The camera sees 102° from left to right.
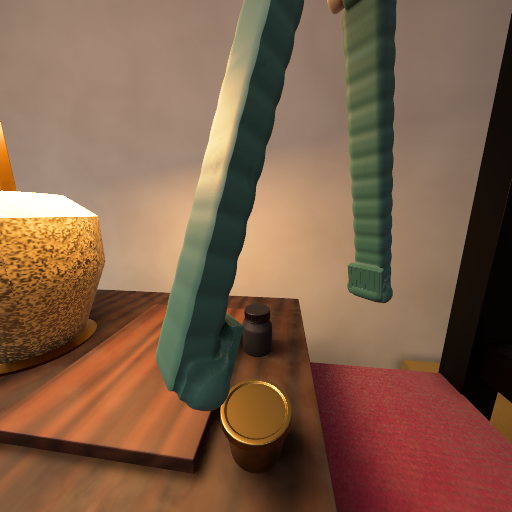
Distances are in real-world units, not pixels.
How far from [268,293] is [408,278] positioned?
2.041 ft

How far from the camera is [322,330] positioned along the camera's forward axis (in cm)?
100.5

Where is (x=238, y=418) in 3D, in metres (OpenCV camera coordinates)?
(-0.019, 0.173, 0.220)

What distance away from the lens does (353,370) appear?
0.53 meters

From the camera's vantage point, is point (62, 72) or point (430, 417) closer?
point (430, 417)

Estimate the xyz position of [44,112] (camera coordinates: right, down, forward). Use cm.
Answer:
(-98.4, -66.8, 96.0)

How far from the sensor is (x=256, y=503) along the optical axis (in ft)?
0.63

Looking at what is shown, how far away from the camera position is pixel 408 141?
80.2 cm

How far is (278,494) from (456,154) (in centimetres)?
113.7

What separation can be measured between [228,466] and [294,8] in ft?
1.21

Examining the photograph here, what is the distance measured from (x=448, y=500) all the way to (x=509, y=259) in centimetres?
40.9

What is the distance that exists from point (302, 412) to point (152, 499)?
183mm

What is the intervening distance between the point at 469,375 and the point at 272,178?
839 mm

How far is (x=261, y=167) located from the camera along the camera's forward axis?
10.4 cm

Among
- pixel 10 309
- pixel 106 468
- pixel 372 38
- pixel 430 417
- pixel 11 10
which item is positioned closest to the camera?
pixel 372 38

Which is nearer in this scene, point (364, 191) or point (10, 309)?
point (364, 191)

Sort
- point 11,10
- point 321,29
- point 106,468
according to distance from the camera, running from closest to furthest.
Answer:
point 106,468 → point 321,29 → point 11,10

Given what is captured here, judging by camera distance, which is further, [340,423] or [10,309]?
[340,423]

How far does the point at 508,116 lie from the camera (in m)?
0.37

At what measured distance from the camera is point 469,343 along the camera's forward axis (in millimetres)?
439

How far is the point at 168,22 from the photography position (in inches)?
32.38

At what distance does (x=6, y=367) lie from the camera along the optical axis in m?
0.35

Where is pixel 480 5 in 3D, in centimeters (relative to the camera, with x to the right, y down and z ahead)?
(75.9, -84.7, 69.7)
